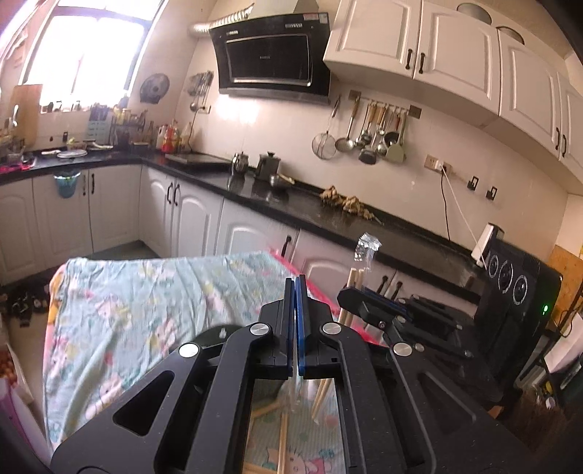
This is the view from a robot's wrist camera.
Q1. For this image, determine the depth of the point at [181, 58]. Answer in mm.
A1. 1473 mm

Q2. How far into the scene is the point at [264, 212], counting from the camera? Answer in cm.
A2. 88.2 cm

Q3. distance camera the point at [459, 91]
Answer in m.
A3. 0.630 m

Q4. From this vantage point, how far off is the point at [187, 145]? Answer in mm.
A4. 1648 mm

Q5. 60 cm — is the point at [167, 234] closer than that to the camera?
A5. No

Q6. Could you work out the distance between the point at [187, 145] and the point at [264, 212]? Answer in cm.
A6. 126.2 cm

